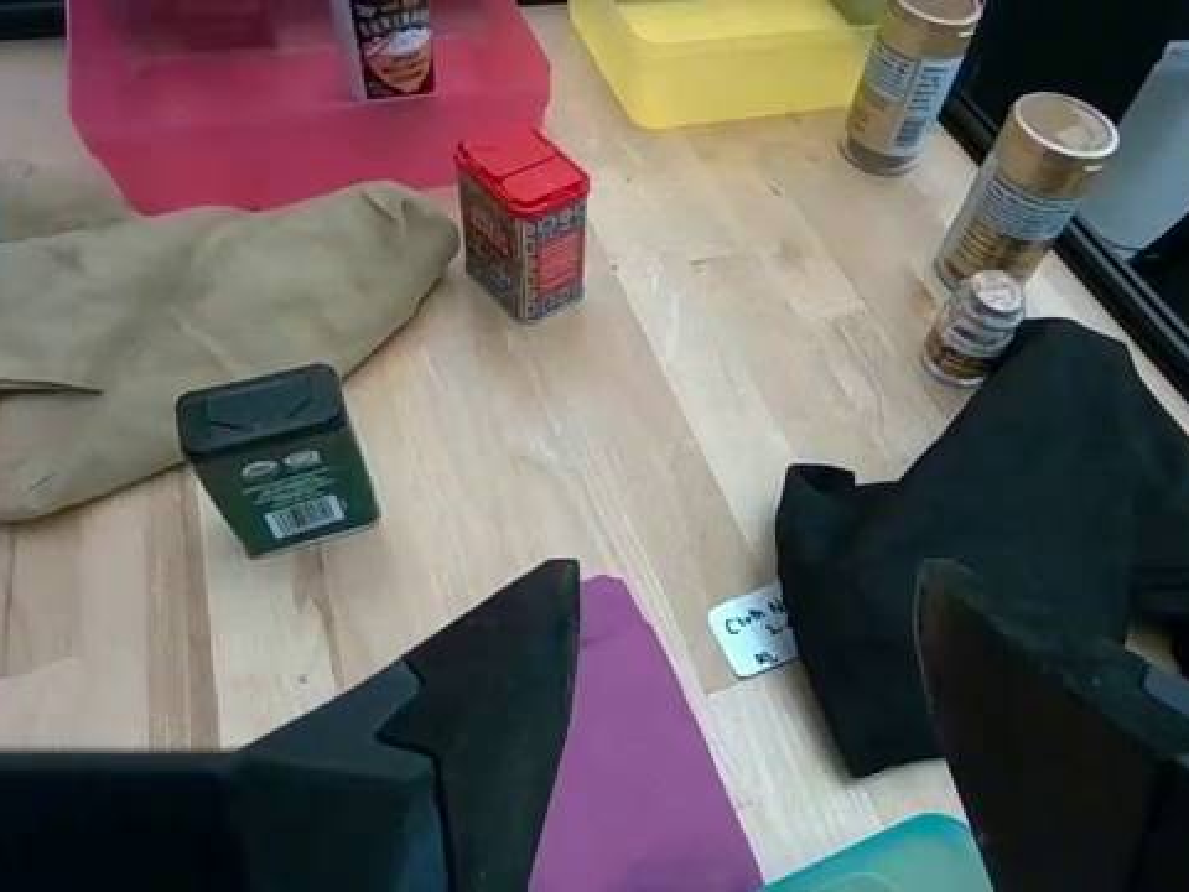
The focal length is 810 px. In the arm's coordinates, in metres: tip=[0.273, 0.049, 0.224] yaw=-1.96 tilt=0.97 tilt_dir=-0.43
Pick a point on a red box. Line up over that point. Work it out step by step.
Red box: at (521, 182)
Spot straight below the gripper: (669, 844)
Error right in the image ≈ -0.077 m
Error up in the image ≈ 0.285 m
Image right, in the arm's axes = (cos(yaw), sin(yaw)) = (cos(-1.96), sin(-1.96)) = (-0.379, -0.925)
Image up, in the arm's axes = (-sin(yaw), cos(yaw)) = (0.925, -0.379)
Move = error right * image right + error up * image up = -0.077 * (-0.379, -0.925) + 0.285 * (0.925, -0.379) = (0.293, -0.037) m
Goal = tip + move = (0.273, 0.049) + (0.293, -0.037) = (0.566, 0.012) m
Distance to move = sqrt(0.293^2 + (-0.037)^2) = 0.295 m
Lined up before moving (within 0.02 m)? 0.295 >= 0.02, so no
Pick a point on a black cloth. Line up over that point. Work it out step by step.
Black cloth: at (1066, 494)
Spot straight below the gripper: (669, 844)
Error right in the image ≈ 0.189 m
Error up in the image ≈ 0.154 m
Image right, in the arm's axes = (cos(yaw), sin(yaw)) = (cos(-1.96), sin(-1.96)) = (-0.379, -0.925)
Image up, in the arm's axes = (-sin(yaw), cos(yaw)) = (0.925, -0.379)
Move = error right * image right + error up * image up = 0.189 * (-0.379, -0.925) + 0.154 * (0.925, -0.379) = (0.071, -0.233) m
Goal = tip + move = (0.273, 0.049) + (0.071, -0.233) = (0.344, -0.184) m
Distance to move = sqrt(0.071^2 + (-0.233)^2) = 0.244 m
Lined up before moving (within 0.02 m)? 0.244 >= 0.02, so no
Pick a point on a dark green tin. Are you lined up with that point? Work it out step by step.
Dark green tin: at (266, 437)
Spot straight below the gripper: (669, 844)
Error right in the image ≈ -0.153 m
Error up in the image ≈ 0.124 m
Image right, in the arm's axes = (cos(yaw), sin(yaw)) = (cos(-1.96), sin(-1.96)) = (-0.379, -0.925)
Image up, in the arm's axes = (-sin(yaw), cos(yaw)) = (0.925, -0.379)
Move = error right * image right + error up * image up = -0.153 * (-0.379, -0.925) + 0.124 * (0.925, -0.379) = (0.173, 0.095) m
Goal = tip + move = (0.273, 0.049) + (0.173, 0.095) = (0.446, 0.144) m
Distance to move = sqrt(0.173^2 + 0.095^2) = 0.197 m
Lined up (within 0.02 m)? 0.197 >= 0.02, so no
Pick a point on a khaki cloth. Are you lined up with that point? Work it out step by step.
Khaki cloth: at (117, 308)
Spot straight below the gripper: (669, 844)
Error right in the image ≈ -0.272 m
Error up in the image ≈ 0.232 m
Image right, in the arm's axes = (cos(yaw), sin(yaw)) = (cos(-1.96), sin(-1.96)) = (-0.379, -0.925)
Image up, in the arm's axes = (-sin(yaw), cos(yaw)) = (0.925, -0.379)
Move = error right * image right + error up * image up = -0.272 * (-0.379, -0.925) + 0.232 * (0.925, -0.379) = (0.318, 0.164) m
Goal = tip + move = (0.273, 0.049) + (0.318, 0.164) = (0.591, 0.213) m
Distance to move = sqrt(0.318^2 + 0.164^2) = 0.358 m
Lined up (within 0.02 m)? 0.358 >= 0.02, so no
